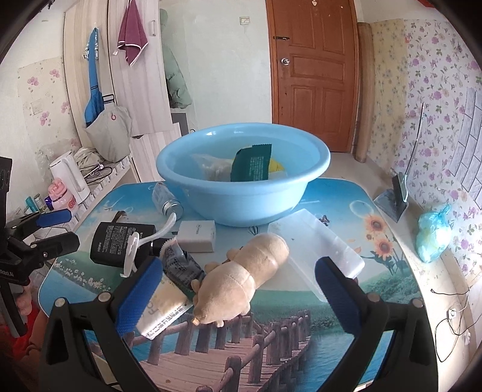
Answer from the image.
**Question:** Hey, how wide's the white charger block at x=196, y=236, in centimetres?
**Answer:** 4.8cm.

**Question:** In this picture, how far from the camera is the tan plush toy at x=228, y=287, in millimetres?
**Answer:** 134mm.

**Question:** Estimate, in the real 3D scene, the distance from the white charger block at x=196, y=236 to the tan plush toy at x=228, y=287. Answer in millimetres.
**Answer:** 92mm.

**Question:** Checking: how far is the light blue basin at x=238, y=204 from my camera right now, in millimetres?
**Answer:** 202mm.

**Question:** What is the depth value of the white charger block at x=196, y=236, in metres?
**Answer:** 0.211m.

